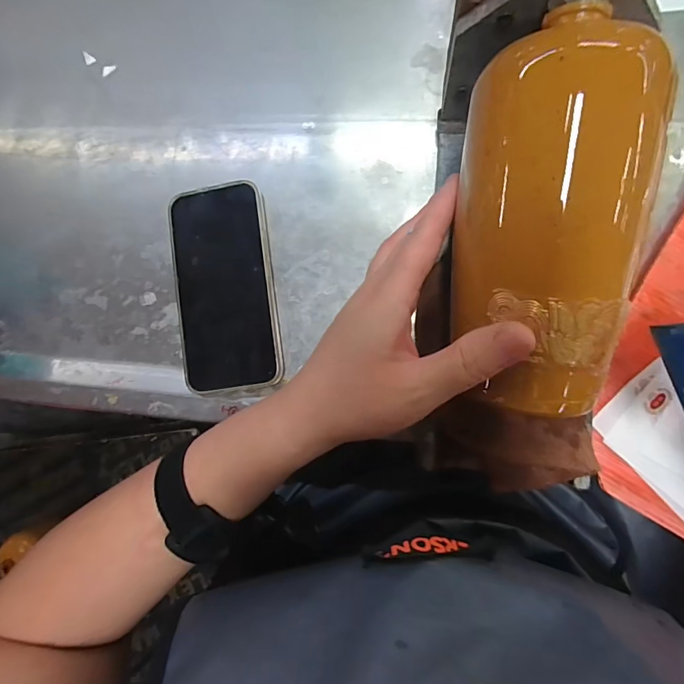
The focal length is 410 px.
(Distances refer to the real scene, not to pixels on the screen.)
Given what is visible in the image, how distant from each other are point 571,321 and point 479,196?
0.241 feet

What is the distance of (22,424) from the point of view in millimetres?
1062

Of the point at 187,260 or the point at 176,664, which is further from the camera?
the point at 187,260

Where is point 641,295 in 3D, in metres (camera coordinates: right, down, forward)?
(0.194, -0.030, 0.266)

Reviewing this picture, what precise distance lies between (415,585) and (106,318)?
0.30m

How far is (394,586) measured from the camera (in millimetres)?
179

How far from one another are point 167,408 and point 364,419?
0.628 feet

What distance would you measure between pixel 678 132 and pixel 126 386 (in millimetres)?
452

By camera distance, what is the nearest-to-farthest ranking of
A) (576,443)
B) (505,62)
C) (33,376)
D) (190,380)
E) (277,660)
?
(277,660) < (505,62) < (576,443) < (190,380) < (33,376)

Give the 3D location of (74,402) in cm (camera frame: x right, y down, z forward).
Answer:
(-21.6, 4.9, 33.1)

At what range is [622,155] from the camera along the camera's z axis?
6.83 inches

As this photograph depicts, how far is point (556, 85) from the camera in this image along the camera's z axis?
0.17 meters

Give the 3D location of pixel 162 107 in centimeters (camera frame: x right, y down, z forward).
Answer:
(-14.9, -19.5, 34.1)

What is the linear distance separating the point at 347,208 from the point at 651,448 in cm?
26.4

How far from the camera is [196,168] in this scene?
1.094 ft

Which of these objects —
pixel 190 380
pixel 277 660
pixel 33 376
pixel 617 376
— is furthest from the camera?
pixel 33 376

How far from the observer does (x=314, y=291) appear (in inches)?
12.38

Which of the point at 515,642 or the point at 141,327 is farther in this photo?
the point at 141,327

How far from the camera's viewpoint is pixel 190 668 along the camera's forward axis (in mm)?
163

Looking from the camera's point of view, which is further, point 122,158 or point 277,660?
point 122,158

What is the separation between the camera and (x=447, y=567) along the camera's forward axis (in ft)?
0.60

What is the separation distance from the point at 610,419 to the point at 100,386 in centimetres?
37.6

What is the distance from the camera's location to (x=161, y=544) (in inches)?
8.93
